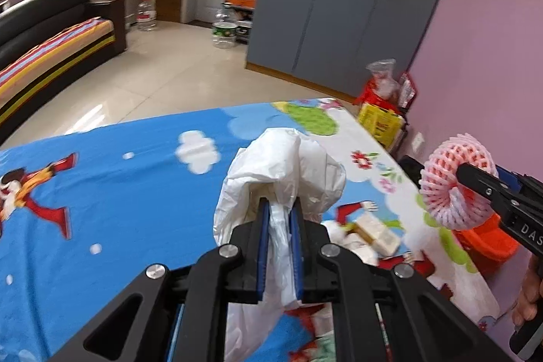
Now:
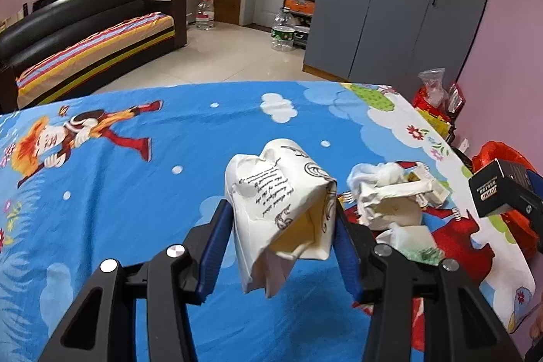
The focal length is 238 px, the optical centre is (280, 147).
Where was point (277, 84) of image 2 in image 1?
[200, 115]
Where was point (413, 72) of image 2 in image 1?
[361, 65]
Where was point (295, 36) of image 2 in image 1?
[237, 31]
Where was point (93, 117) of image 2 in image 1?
[16, 179]
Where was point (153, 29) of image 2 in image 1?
[91, 36]
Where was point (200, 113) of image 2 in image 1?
[113, 170]
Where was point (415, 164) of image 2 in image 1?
[360, 205]
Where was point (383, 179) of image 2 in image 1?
hidden
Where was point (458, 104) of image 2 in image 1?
[410, 96]
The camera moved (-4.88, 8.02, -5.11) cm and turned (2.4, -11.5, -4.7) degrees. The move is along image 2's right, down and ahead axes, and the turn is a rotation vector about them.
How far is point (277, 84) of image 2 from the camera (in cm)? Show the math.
Match in image 1: (200, 115)
Lens distortion: small
Without the rotation = (200, 115) rotated by (-2.4, 11.5, 4.7) degrees = (253, 122)
Disparity in y = 122 - 84 = 38 px
Pixels from centre = 122 - 147 = -25 px
Depth = (focal length * move down - pixels from centre * move ahead) / disparity = (238 * 8.02 - (-25) * (-5.11)) / 38 = (1908.76 - 127.75) / 38 = 1781.01 / 38 = 46.9 cm
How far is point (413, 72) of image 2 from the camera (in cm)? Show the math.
Match in image 1: (361, 65)
Lens distortion: too large to triangulate
Depth by eye: about 150.1 cm
